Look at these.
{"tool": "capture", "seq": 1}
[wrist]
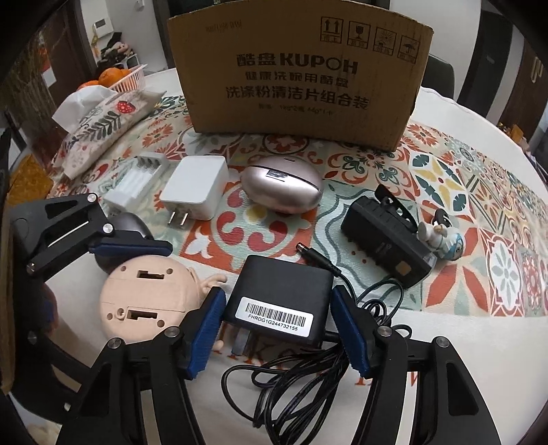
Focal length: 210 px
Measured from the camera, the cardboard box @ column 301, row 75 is 13.6 centimetres away.
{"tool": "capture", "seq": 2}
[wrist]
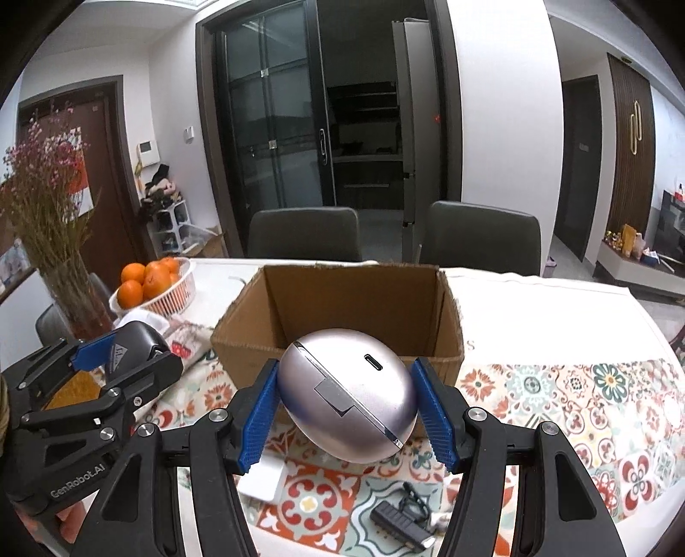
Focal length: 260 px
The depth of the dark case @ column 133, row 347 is 10.9 centimetres.
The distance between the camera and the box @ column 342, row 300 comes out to 34.4 centimetres.
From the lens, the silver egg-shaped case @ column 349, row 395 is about 8.8 centimetres away.
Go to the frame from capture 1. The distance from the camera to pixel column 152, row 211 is 16.9 centimetres.
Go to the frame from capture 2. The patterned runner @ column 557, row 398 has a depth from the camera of 26.8 centimetres.
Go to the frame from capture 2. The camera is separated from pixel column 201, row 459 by 5.2 centimetres.
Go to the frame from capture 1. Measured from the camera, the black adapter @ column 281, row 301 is 9.7 centimetres away.
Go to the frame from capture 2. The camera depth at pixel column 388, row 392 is 9.0 centimetres.
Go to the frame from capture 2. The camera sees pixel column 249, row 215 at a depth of 172.6 centimetres.
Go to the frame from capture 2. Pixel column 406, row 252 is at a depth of 176.3 centimetres.
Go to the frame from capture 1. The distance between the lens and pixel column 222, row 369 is 10.8 centimetres.
